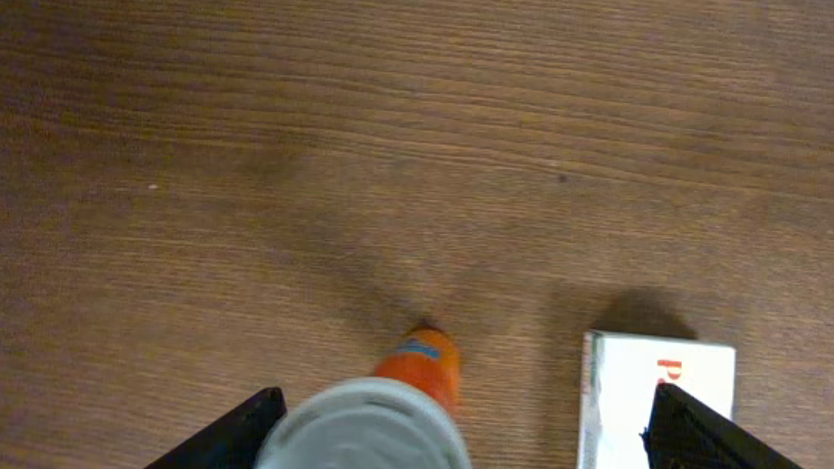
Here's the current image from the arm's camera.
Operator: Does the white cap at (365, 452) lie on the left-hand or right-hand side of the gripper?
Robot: From what I can see, left.
